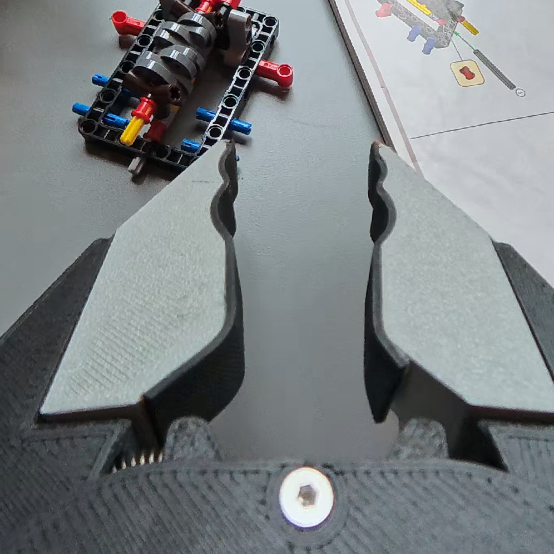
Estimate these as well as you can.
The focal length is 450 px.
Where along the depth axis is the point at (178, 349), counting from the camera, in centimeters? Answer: approx. 7.5 centimeters
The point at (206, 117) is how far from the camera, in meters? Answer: approx. 0.180 meters
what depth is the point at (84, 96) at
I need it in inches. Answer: approx. 7.4 inches
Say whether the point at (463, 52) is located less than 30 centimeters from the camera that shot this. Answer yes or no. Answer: yes
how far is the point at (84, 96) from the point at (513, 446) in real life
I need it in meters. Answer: approx. 0.198 meters
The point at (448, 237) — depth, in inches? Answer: approx. 3.6 inches
